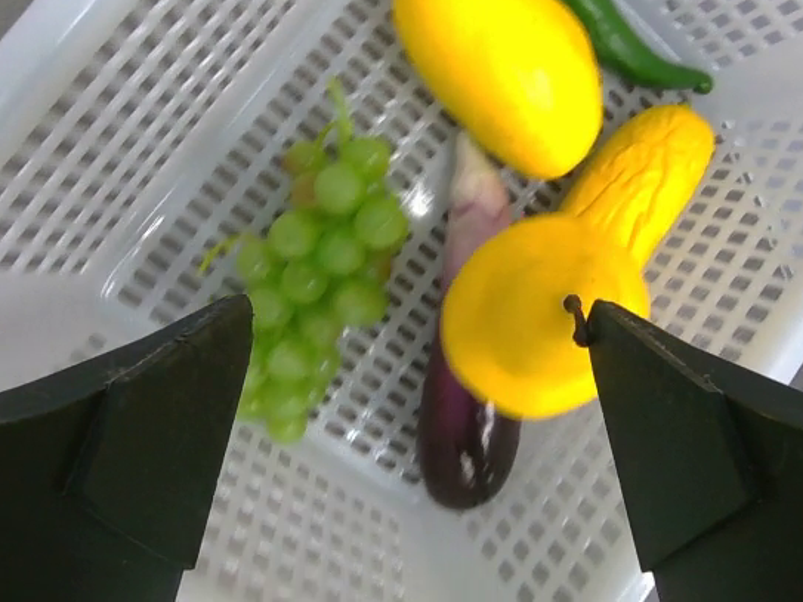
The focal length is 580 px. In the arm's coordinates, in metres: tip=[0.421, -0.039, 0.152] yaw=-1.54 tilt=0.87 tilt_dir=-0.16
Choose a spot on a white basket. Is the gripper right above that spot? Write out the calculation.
White basket: at (122, 129)
Going straight down, the gripper lands at: (374, 285)
Error right in the image ≈ -0.090 m
Error up in the image ≈ 0.057 m
Image right, in the arm's axes = (cos(yaw), sin(yaw)) = (cos(-1.54), sin(-1.54)) = (0.031, -1.000)
Image up, in the arm's axes = (-sin(yaw), cos(yaw)) = (1.000, 0.031)
Move = error right × image right + error up × image up = -0.090 × (0.031, -1.000) + 0.057 × (1.000, 0.031) = (0.054, 0.092) m
New position = tip + move = (0.421, -0.039) + (0.054, 0.092) = (0.475, 0.053) m
Length of the move = √(0.054² + 0.092²) = 0.107 m
Lined up (within 0.02 m)? 0.107 ≥ 0.02, so no
